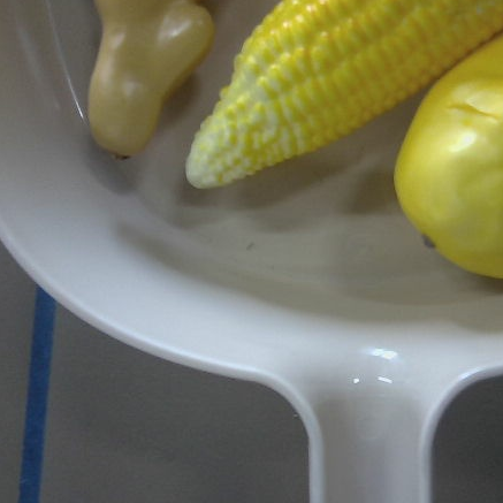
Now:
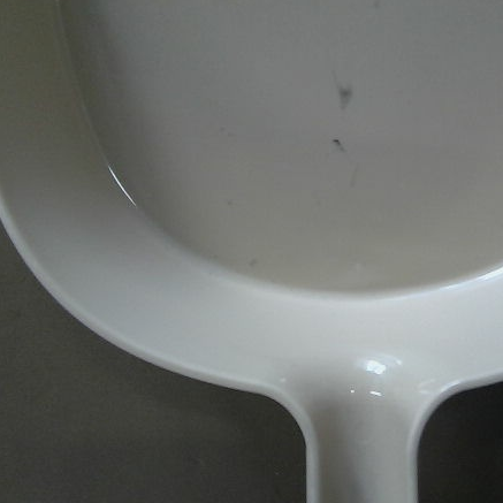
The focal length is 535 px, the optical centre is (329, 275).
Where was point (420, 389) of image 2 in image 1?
moved
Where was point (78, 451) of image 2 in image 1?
out of view
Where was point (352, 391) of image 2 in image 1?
moved
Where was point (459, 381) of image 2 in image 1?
moved
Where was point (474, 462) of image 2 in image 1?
out of view
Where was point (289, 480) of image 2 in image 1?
out of view
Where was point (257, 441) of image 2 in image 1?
out of view
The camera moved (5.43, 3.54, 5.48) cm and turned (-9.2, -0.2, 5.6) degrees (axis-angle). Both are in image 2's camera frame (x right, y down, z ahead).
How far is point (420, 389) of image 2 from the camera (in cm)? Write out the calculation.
Same point in image 1: it moved, so can't triangulate
Depth by eye: about 15.5 cm
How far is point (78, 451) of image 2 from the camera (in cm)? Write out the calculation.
Same point in image 1: out of view, so can't triangulate
Depth by eye: about 21.0 cm
